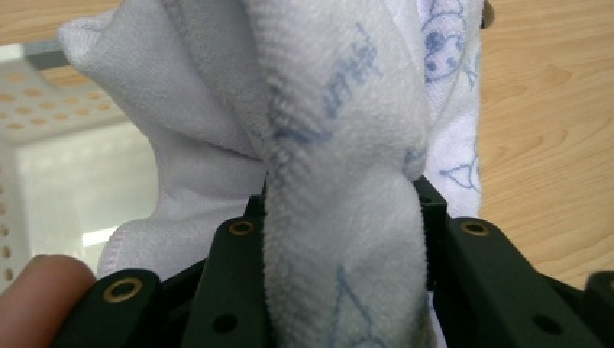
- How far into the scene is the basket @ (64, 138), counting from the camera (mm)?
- I'd say 247 millimeters.
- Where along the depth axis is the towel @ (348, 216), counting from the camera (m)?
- The depth is 0.054 meters.
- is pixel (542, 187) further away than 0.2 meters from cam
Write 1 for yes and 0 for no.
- 1
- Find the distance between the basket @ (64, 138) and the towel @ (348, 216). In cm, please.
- They're about 28.0 centimeters apart.
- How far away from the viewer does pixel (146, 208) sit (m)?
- It's 0.245 meters away.
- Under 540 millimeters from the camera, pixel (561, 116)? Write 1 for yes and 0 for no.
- 1
